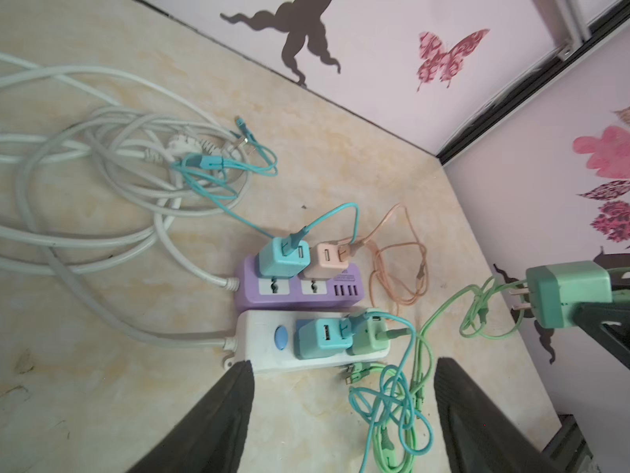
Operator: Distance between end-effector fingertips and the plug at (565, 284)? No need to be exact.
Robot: Something like 19 cm.
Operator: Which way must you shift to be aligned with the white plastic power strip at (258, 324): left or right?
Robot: I'd say left.
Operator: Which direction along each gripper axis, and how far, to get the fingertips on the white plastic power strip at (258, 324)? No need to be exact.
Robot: Move 8 cm left, 10 cm down and 12 cm forward.
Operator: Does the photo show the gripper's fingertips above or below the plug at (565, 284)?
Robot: In the photo, the gripper's fingertips are below the plug at (565, 284).
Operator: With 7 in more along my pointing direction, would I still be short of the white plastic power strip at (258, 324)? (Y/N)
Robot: N
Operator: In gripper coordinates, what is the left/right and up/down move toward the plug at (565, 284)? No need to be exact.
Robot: Aligning the claw with the plug at (565, 284) in the end effector's frame takes 16 cm right and 4 cm down.
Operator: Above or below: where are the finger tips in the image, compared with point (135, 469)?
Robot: The finger tips appear above point (135, 469) in the image.
